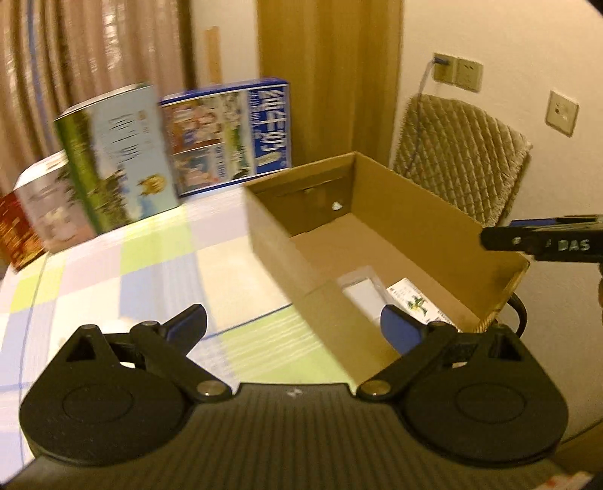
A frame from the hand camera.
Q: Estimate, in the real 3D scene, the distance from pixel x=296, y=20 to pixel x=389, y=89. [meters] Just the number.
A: 0.412
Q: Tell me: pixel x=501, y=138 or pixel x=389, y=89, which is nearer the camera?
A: pixel x=501, y=138
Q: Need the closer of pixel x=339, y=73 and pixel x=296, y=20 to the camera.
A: pixel x=296, y=20
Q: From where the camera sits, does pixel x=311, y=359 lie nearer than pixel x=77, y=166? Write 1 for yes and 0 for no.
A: 1
